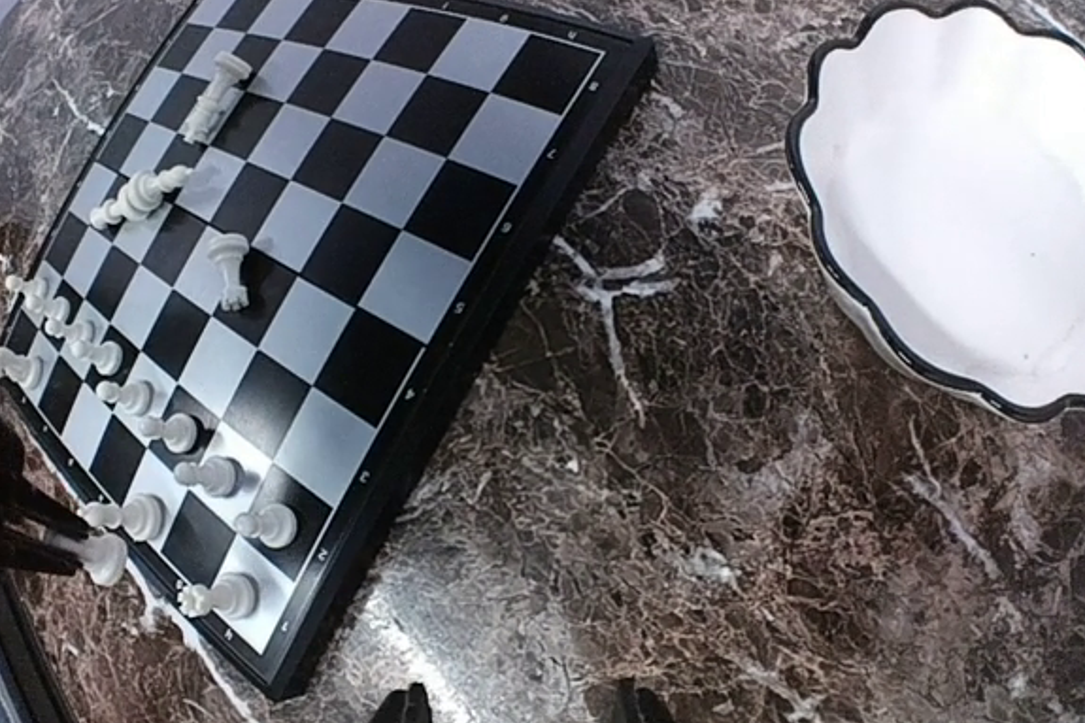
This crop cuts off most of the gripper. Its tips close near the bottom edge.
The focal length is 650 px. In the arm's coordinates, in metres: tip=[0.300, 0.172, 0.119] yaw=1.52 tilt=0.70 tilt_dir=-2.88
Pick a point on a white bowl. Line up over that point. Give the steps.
White bowl: at (965, 144)
Where the gripper would land: (609, 622)
Offset right in the picture ≈ 0.138 m
Offset up in the picture ≈ 0.154 m
Picture right, in the arm's axes = (cos(yaw), sin(yaw)) = (cos(1.52), sin(1.52)) = (0.051, 0.999)
Picture up, in the arm's axes = (-sin(yaw), cos(yaw)) = (-0.999, 0.051)
Move = offset right * picture right + offset up * picture up = 0.138 * (0.051, 0.999) + 0.154 * (-0.999, 0.051) = (-0.147, 0.146) m
Target = tip + move = (0.300, 0.172) + (-0.147, 0.146) = (0.153, 0.318) m
Distance to move = sqrt((-0.147)^2 + 0.146^2) = 0.207 m
Lined up before the move (within 0.02 m)? 0.207 >= 0.02, so no
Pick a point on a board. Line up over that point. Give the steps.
Board: at (404, 148)
Where the gripper would land: (609, 622)
Offset right in the picture ≈ -0.070 m
Offset up in the picture ≈ 0.171 m
Picture right, in the arm's axes = (cos(yaw), sin(yaw)) = (cos(1.52), sin(1.52)) = (0.051, 0.999)
Picture up, in the arm's axes = (-sin(yaw), cos(yaw)) = (-0.999, 0.051)
Move = offset right * picture right + offset up * picture up = -0.070 * (0.051, 0.999) + 0.171 * (-0.999, 0.051) = (-0.174, -0.061) m
Target = tip + move = (0.300, 0.172) + (-0.174, -0.061) = (0.126, 0.111) m
Distance to move = sqrt((-0.174)^2 + (-0.061)^2) = 0.184 m
Lined up before the move (within 0.02 m)? 0.184 >= 0.02, so no
